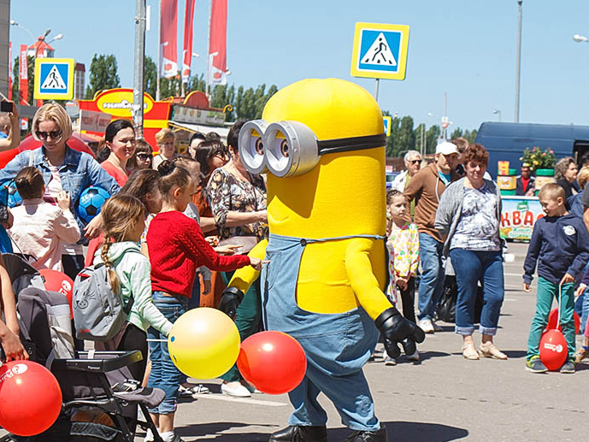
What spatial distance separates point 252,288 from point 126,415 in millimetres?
3264

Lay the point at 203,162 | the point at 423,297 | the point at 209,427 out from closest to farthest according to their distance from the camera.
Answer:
1. the point at 209,427
2. the point at 203,162
3. the point at 423,297

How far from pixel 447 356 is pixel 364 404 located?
4.13 m

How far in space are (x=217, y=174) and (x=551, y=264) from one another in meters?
3.31

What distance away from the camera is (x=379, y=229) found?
6418mm

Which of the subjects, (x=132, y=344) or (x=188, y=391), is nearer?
(x=132, y=344)

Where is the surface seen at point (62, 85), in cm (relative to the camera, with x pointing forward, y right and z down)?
(2039, -439, -258)

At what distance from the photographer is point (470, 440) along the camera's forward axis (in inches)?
271

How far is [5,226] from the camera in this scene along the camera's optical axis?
609 cm

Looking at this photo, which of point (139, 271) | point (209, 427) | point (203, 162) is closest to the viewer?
point (139, 271)

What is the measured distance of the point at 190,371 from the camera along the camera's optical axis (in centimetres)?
533

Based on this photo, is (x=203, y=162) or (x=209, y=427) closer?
(x=209, y=427)

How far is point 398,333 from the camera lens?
19.0 feet

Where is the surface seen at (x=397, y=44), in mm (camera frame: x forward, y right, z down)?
(14372, 1363, -2352)

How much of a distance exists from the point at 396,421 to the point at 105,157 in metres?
4.27

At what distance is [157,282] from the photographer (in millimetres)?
6442

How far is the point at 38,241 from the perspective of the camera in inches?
268

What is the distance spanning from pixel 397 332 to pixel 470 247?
4.15 m

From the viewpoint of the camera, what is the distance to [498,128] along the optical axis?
96.9 feet

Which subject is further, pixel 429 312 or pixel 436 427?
pixel 429 312

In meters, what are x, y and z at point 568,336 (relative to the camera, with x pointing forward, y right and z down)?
(9.81, 2.49, 1.05)

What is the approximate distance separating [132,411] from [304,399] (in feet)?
5.31

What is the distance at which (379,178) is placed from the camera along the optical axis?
649 cm
